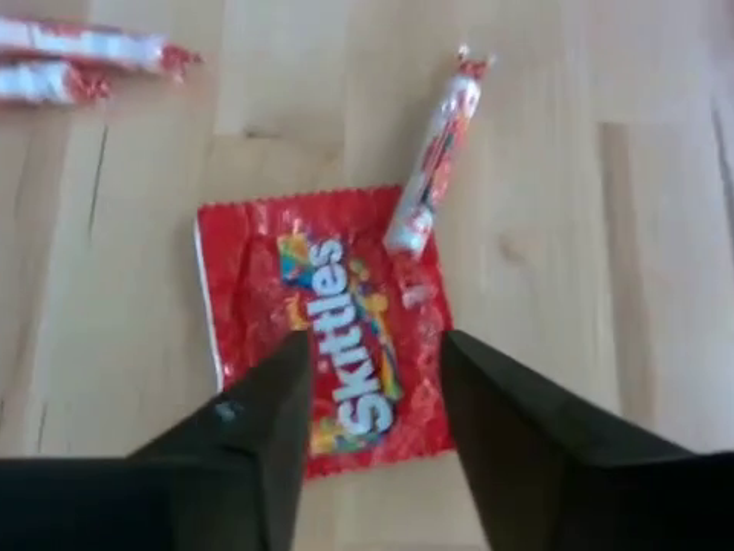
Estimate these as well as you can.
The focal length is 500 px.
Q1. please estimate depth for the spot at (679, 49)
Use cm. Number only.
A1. 18.7

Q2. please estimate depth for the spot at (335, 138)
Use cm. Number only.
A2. 16.5

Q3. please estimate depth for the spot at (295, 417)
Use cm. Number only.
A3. 6.8

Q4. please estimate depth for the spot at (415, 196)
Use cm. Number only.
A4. 16.0

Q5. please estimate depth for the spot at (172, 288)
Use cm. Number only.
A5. 14.9

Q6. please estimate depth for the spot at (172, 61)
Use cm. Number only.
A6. 15.8

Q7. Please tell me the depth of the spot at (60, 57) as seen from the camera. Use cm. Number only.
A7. 15.0

